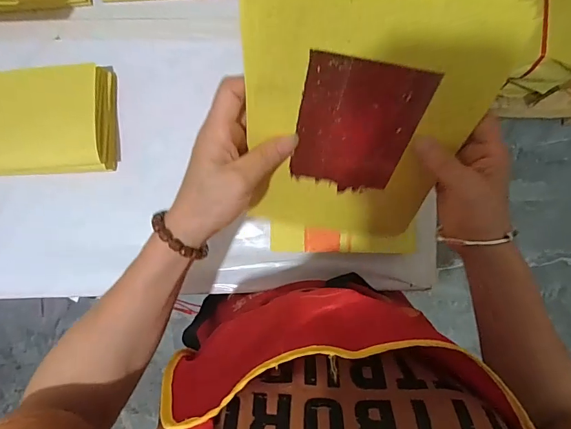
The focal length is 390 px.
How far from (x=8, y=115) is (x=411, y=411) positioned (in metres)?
0.486

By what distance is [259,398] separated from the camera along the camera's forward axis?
8.14 inches

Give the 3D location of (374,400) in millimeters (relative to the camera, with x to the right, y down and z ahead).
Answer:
(50, 103, 207)

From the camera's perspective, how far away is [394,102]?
0.880 ft

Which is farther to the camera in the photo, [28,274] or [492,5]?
[28,274]

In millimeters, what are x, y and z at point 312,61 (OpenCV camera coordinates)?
(18, -95, 253)

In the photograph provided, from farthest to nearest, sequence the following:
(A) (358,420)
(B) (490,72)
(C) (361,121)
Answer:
(C) (361,121) > (B) (490,72) > (A) (358,420)

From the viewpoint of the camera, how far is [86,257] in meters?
0.519

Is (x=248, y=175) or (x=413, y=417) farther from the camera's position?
(x=248, y=175)

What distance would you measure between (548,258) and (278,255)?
4.201 feet

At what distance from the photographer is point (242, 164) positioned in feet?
0.921

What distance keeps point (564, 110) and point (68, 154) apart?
1.408m

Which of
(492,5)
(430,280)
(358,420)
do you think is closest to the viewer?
(358,420)

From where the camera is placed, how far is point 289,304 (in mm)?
330

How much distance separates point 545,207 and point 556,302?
0.338 metres

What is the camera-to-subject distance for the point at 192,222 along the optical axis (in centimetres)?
29.1

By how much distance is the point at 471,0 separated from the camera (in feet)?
0.715

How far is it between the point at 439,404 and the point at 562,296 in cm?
144.7

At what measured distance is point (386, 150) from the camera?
30.6 cm

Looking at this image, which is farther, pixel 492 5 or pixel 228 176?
pixel 228 176

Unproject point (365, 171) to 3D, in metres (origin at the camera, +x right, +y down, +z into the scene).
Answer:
(0.067, -0.034, 0.327)

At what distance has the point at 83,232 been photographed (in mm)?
519

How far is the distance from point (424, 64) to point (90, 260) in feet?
1.524
